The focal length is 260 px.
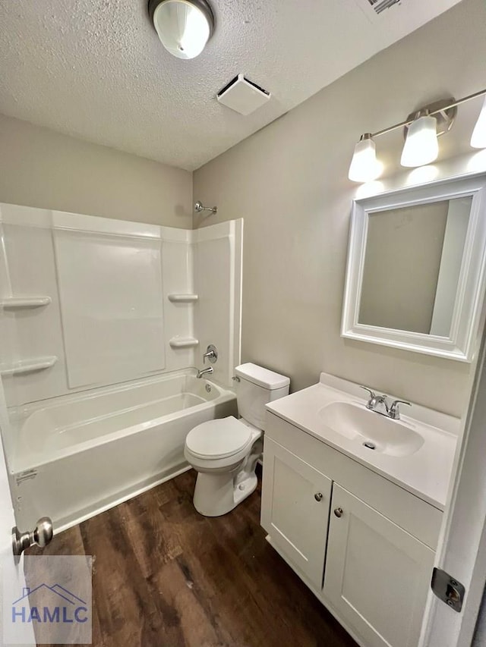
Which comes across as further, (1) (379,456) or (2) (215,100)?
(2) (215,100)

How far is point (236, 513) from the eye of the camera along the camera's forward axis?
1645mm

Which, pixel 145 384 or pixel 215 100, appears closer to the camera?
pixel 215 100

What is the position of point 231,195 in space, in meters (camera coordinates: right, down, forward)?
(-0.10, -1.04, 2.13)

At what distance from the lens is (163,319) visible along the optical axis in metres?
2.53

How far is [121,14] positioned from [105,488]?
2386 mm

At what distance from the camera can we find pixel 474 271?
3.27 feet

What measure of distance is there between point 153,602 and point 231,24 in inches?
99.0

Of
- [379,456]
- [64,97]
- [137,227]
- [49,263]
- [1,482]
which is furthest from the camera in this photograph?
[137,227]

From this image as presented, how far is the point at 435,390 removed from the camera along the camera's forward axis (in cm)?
113

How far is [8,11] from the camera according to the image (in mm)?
1038

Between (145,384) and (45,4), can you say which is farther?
(145,384)

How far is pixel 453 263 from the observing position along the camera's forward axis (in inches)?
41.7

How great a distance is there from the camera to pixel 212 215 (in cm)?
238

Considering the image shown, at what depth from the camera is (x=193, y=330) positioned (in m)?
2.72

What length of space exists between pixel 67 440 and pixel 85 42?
237 cm

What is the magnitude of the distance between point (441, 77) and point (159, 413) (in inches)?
109

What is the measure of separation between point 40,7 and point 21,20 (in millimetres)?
128

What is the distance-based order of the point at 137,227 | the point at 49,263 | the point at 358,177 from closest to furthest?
1. the point at 358,177
2. the point at 49,263
3. the point at 137,227

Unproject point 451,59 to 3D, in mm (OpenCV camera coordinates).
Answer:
(799, -1012, 1008)

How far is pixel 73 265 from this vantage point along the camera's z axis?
79.0 inches

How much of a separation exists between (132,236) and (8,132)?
943 mm

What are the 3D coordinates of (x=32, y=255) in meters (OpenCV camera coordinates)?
(-1.48, -0.47, 1.85)
